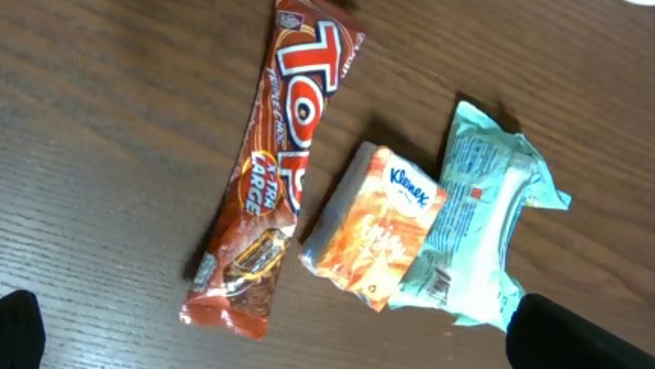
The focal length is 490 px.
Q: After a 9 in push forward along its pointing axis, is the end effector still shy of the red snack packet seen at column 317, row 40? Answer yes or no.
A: no
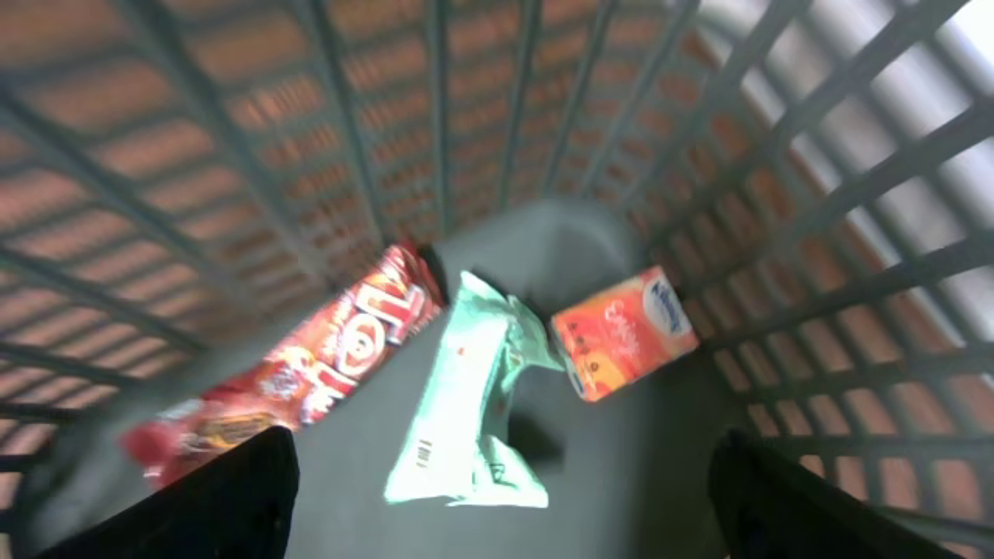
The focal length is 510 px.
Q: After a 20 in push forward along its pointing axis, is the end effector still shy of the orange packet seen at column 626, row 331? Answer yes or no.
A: no
